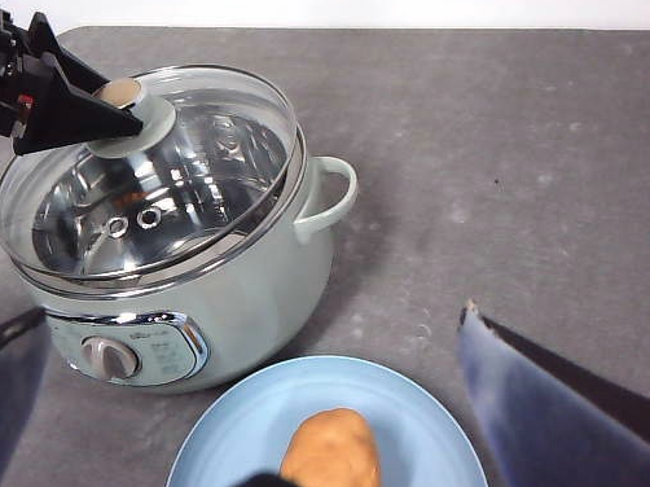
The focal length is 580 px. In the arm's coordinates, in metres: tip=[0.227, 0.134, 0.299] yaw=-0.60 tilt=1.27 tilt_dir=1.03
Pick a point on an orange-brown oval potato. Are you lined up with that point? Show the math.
Orange-brown oval potato: at (330, 459)
Going straight down, the gripper lands: below the picture
Gap right in the picture ≈ 0.004 m
Gap up in the picture ≈ 0.084 m
Picture right, in the arm's axes = (cos(yaw), sin(yaw)) = (cos(-0.60), sin(-0.60)) = (0.825, -0.565)
Picture up, in the arm's axes = (-sin(yaw), cos(yaw)) = (0.565, 0.825)
Move = gap right · picture right + gap up · picture up = 0.004 · (0.825, -0.565) + 0.084 · (0.565, 0.825) = (0.051, 0.067) m
New position = tip + move = (0.227, 0.134) + (0.051, 0.067) = (0.278, 0.201) m
Distance to move = √(0.051² + 0.067²) = 0.084 m
Lined up (within 0.02 m)? 0.084 ≥ 0.02, so no
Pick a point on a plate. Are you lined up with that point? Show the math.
Plate: at (431, 470)
Going straight down, the gripper lands: below the picture
Gap right in the picture ≈ 0.065 m
Gap up in the picture ≈ 0.099 m
Picture right, in the arm's axes = (cos(yaw), sin(yaw)) = (cos(-0.60), sin(-0.60)) = (0.825, -0.565)
Picture up, in the arm's axes = (-sin(yaw), cos(yaw)) = (0.565, 0.825)
Move = gap right · picture right + gap up · picture up = 0.065 · (0.825, -0.565) + 0.099 · (0.565, 0.825) = (0.110, 0.045) m
New position = tip + move = (0.227, 0.134) + (0.110, 0.045) = (0.337, 0.179) m
Distance to move = √(0.110² + 0.045²) = 0.119 m
Lined up (within 0.02 m)? 0.119 ≥ 0.02, so no
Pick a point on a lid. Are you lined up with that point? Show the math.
Lid: at (123, 206)
Going straight down, the gripper lands: below the picture
Gap right in the picture ≈ -0.159 m
Gap up in the picture ≈ 0.323 m
Picture right, in the arm's axes = (cos(yaw), sin(yaw)) = (cos(-0.60), sin(-0.60)) = (0.825, -0.565)
Picture up, in the arm's axes = (-sin(yaw), cos(yaw)) = (0.565, 0.825)
Move = gap right · picture right + gap up · picture up = -0.159 · (0.825, -0.565) + 0.323 · (0.565, 0.825) = (0.051, 0.356) m
New position = tip + move = (0.227, 0.134) + (0.051, 0.356) = (0.278, 0.490) m
Distance to move = √(0.051² + 0.356²) = 0.360 m
Lined up (within 0.02 m)? 0.360 ≥ 0.02, so no
